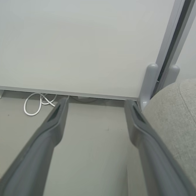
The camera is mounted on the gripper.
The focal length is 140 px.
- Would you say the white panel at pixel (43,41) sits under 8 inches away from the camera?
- no
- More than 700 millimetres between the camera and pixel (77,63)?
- no
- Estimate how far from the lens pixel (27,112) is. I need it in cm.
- 62.0 centimetres from the camera.
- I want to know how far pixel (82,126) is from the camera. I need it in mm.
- I'd say 583 millimetres.
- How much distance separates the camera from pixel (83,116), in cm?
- Close to 63.0 centimetres.
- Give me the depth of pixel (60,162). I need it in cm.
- Pixel (60,162) sits about 46.5 centimetres away.
